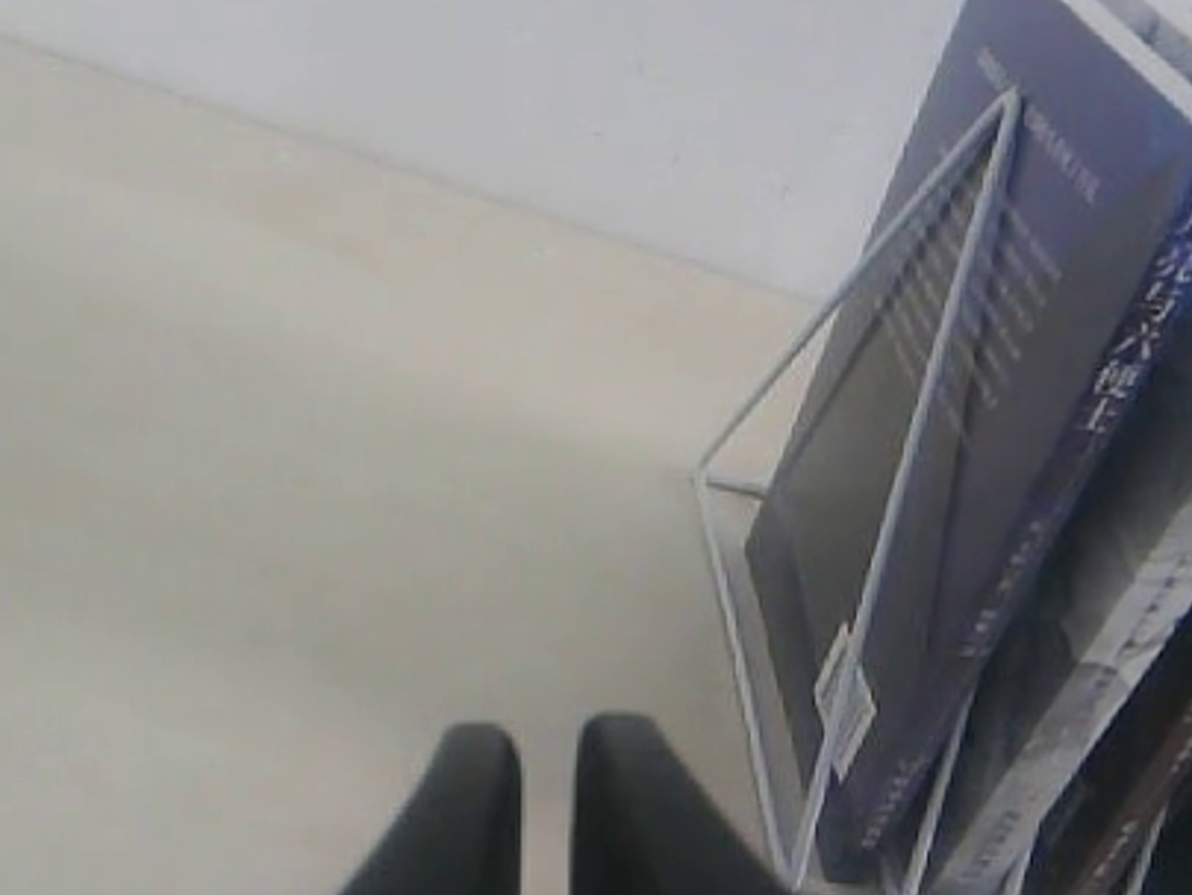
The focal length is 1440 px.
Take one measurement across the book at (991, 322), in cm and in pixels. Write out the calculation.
Physical size ≈ 20.9 cm
Edge pixels: (791, 731), (1130, 39)
Size in pixels = √((1130 − 791)² + (731 − 39)²) = 771 px
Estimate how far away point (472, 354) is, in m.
0.565
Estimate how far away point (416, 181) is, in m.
0.676
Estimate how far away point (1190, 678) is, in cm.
35.9
